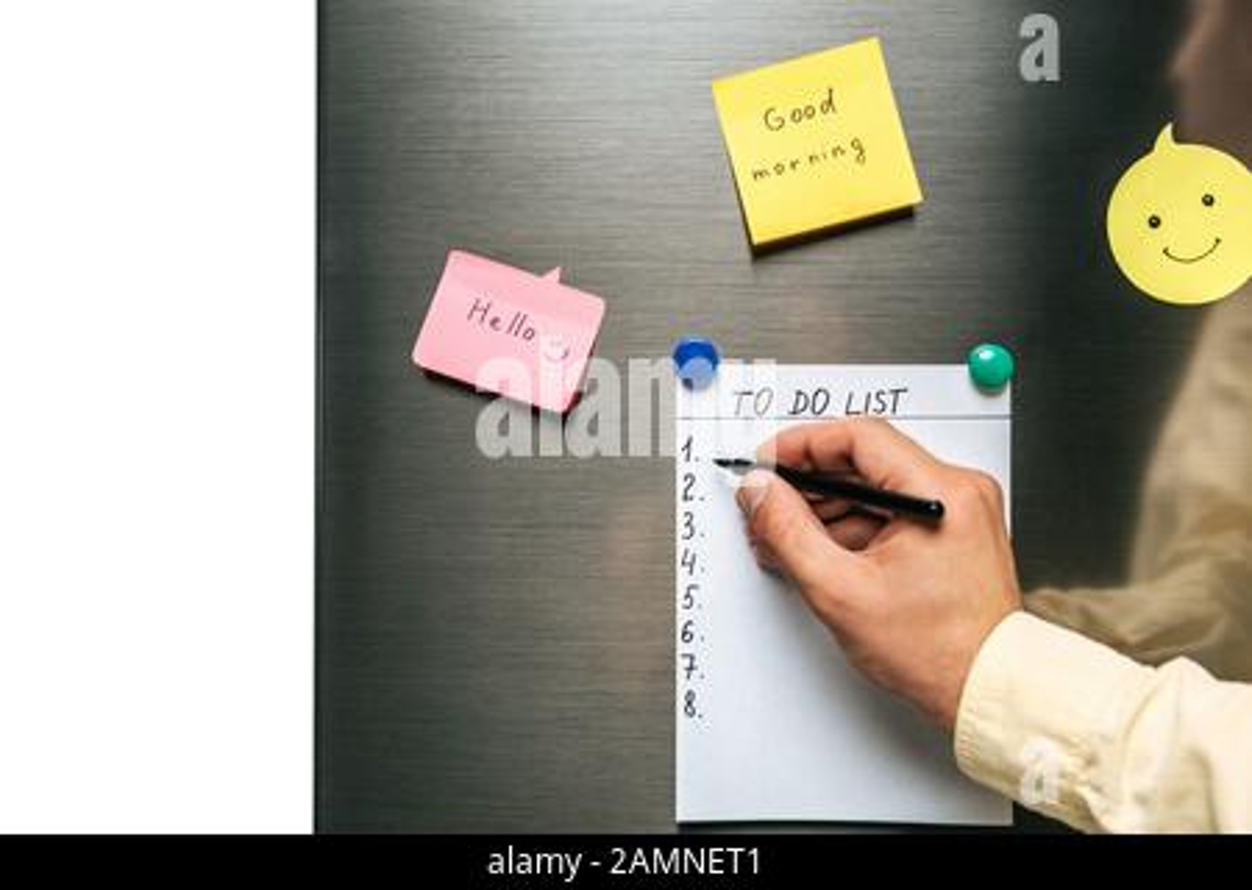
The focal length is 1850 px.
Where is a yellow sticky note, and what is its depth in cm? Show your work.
Pixel: (816, 143)
Opposite edges: (735, 171), (897, 112)
Span in pixels = sqrt((897 - 735)^2 + (171 - 112)^2) = 172 px
Real span: about 7.7 cm
Depth = focal length * real span / span in pixels = 1850 * 7.7 / 172 = 82.8 cm
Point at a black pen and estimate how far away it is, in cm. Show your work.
Pixel: (844, 490)
Opposite edges: (713, 460), (941, 513)
Span in pixels = sqrt((941 - 713)^2 + (513 - 460)^2) = 234 px
Real span: about 10.3 cm
Depth = focal length * real span / span in pixels = 1850 * 10.3 / 234 = 81.4 cm
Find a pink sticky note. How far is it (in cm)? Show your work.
Pixel: (510, 332)
Opposite edges: (429, 310), (588, 357)
Span in pixels = sqrt((588 - 429)^2 + (357 - 310)^2) = 166 px
Real span: about 7.5 cm
Depth = focal length * real span / span in pixels = 1850 * 7.5 / 166 = 83.6 cm
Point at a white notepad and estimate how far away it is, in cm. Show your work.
Pixel: (769, 638)
Opposite edges: (797, 816), (813, 365)
Span in pixels = sqrt((813 - 797)^2 + (816 - 365)^2) = 451 px
Real span: about 20.3 cm
Depth = focal length * real span / span in pixels = 1850 * 20.3 / 451 = 83.3 cm
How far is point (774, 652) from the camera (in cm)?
83.0
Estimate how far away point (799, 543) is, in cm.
80.6
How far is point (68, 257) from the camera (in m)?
0.855
